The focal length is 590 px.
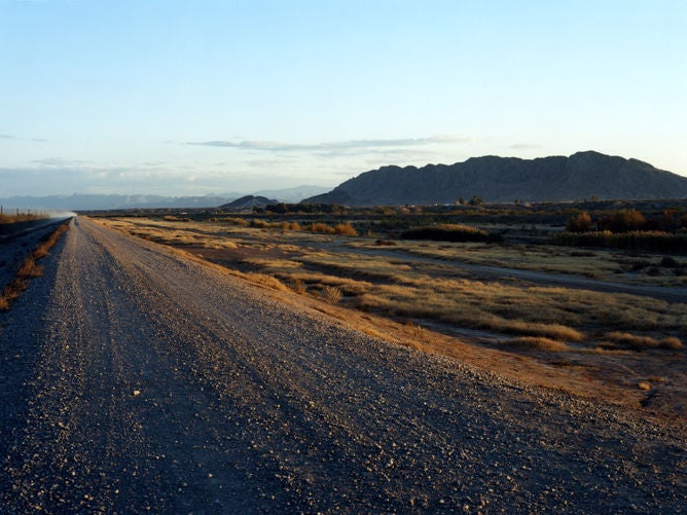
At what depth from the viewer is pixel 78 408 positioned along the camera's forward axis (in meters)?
7.64

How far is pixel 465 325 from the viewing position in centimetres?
2021

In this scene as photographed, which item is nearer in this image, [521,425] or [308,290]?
[521,425]

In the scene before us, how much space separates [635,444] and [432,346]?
312 inches

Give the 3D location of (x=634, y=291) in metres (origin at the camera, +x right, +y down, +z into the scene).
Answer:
(13.80, 1.62, 27.86)

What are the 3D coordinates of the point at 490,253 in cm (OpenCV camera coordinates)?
(1213, -33, 4865)

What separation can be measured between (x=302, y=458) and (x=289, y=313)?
9955mm

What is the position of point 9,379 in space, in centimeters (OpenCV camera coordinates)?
(-502, 184, 890)

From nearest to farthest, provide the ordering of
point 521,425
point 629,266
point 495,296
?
point 521,425 → point 495,296 → point 629,266

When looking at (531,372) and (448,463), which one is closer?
(448,463)

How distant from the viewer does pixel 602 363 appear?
1484cm

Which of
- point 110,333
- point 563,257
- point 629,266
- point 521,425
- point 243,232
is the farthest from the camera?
point 243,232

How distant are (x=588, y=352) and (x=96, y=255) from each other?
925 inches

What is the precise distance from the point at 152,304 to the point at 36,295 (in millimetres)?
4049

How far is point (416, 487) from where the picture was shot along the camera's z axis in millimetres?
5712

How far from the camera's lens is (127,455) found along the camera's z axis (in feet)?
20.4

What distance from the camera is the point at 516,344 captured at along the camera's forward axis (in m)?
16.8

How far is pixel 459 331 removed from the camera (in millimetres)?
19170

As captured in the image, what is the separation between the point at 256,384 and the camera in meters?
8.78

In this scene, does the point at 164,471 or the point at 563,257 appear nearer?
the point at 164,471

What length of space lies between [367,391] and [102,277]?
15092 mm

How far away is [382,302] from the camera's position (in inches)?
923

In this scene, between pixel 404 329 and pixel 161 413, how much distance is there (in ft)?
38.0
